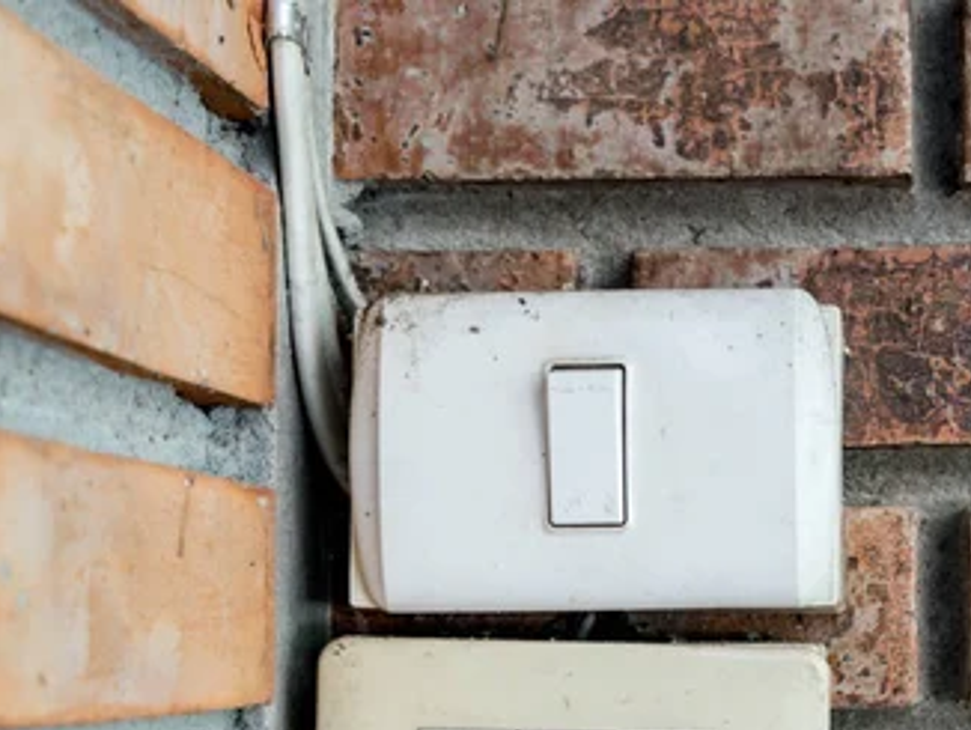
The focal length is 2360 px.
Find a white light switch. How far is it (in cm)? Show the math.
Location: (600, 451)
Endpoints: (349, 457), (838, 445)
Size in the image = √((838 - 349)² + (457 - 445)²) = 489 px
Physical size ≈ 11.7 cm
Depth = focal length × physical size / size in the image = 2360 × 11.7 / 489 = 56.5 cm
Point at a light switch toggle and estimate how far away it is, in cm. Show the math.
Location: (588, 445)
Endpoints: (585, 367), (588, 525)
Size in the image = √((588 - 585)² + (525 - 367)²) = 158 px
Physical size ≈ 3.8 cm
Depth = focal length × physical size / size in the image = 2360 × 3.8 / 158 = 56.8 cm
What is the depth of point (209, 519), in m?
0.558
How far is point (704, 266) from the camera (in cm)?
61.0
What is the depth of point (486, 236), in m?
0.618
